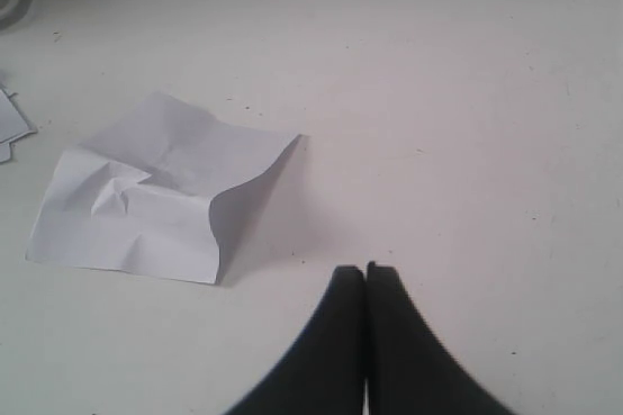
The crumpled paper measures 106 mm across.
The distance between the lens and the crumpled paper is 282 mm.
